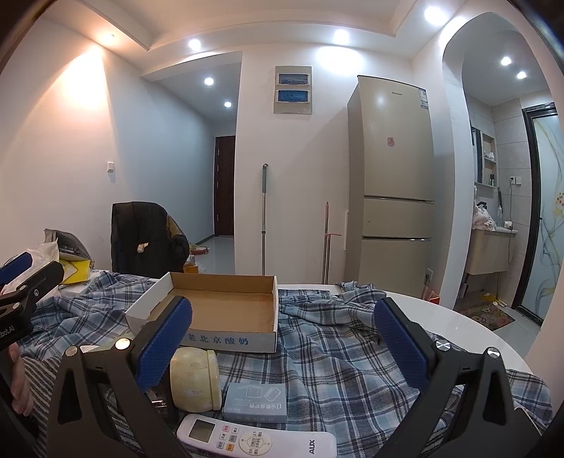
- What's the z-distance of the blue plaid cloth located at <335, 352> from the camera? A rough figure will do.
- Around 0.28 m
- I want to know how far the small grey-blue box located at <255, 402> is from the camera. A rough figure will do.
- Around 0.17 m
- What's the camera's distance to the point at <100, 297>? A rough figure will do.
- Around 0.32 m
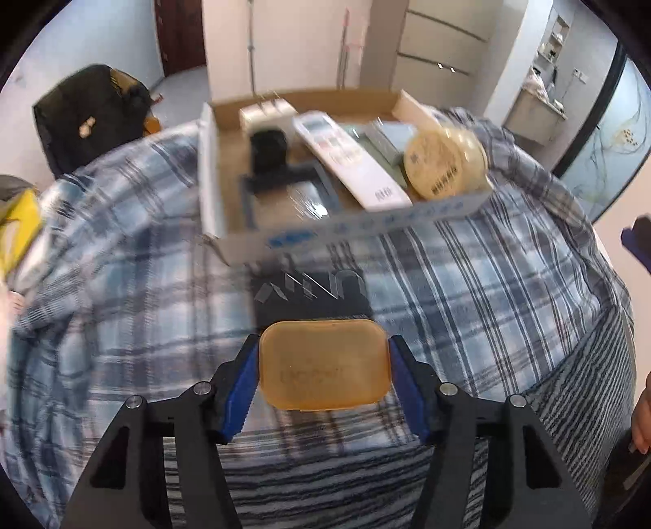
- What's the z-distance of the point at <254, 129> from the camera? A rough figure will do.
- Around 0.18 m
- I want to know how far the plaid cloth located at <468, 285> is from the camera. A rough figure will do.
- Around 0.18 m
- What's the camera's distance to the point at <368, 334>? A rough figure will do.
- Around 0.11 m
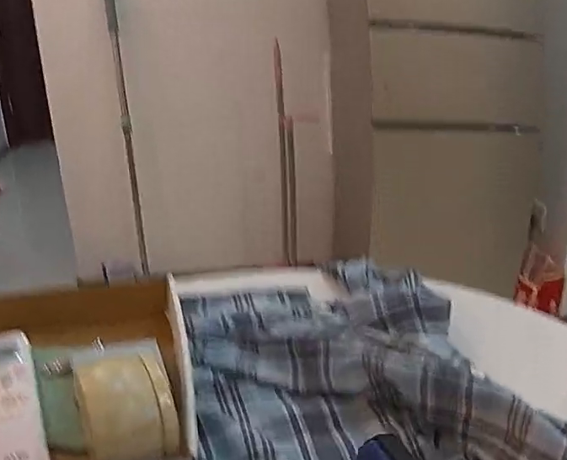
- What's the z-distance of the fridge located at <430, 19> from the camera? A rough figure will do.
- Around 1.17 m
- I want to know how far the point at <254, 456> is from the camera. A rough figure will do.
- Around 0.29 m
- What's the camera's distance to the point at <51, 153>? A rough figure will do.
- Around 3.84 m
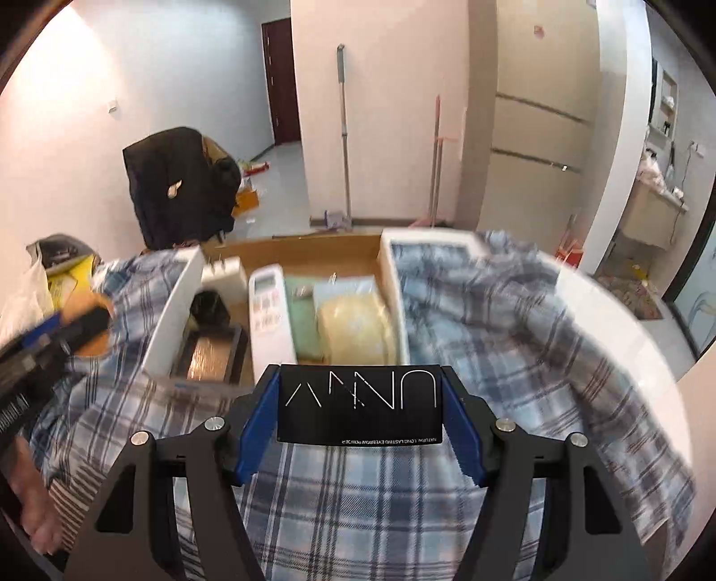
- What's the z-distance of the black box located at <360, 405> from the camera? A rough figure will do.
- Around 0.10 m
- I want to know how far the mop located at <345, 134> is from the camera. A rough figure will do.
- Around 1.34 m
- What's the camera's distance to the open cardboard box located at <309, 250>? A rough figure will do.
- Around 0.32 m
